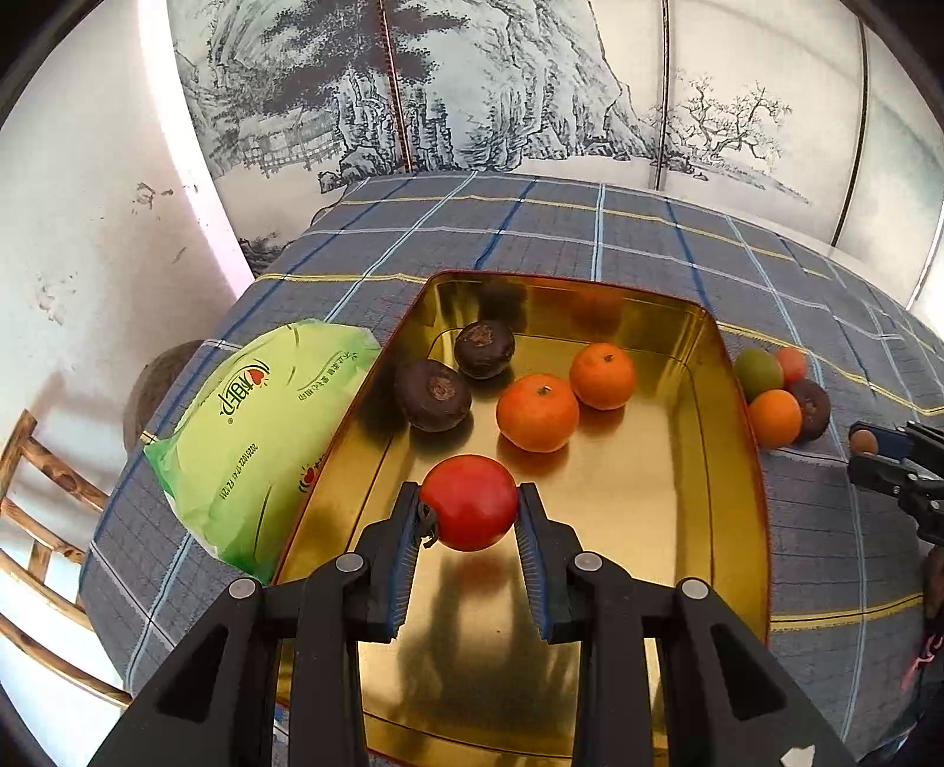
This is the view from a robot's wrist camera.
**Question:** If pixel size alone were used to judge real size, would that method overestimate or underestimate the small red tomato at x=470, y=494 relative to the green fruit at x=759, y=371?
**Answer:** overestimate

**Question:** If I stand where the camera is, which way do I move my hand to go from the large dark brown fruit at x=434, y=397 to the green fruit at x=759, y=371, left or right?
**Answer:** right

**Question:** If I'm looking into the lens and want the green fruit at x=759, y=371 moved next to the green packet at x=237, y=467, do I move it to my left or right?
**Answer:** right

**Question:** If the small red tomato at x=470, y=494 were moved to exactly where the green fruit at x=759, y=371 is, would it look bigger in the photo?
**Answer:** no

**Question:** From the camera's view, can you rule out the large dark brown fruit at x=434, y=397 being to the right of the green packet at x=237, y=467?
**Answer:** no

